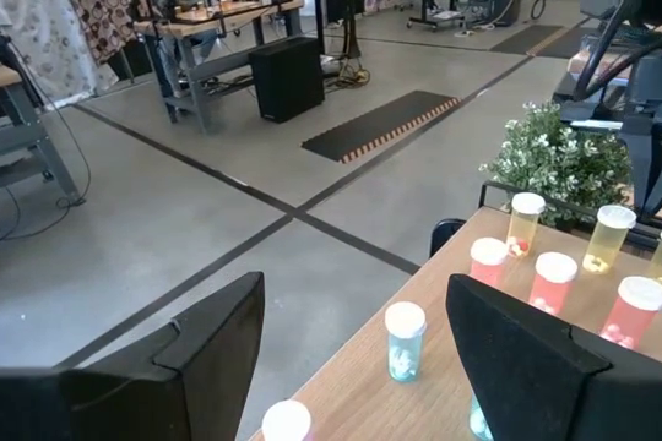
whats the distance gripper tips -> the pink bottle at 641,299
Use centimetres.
25.8 centimetres
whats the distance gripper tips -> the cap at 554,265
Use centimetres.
26.7 centimetres
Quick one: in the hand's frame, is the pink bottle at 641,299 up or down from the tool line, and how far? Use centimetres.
down by 8.4 centimetres
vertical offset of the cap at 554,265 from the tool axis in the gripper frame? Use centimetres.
down by 8.3 centimetres
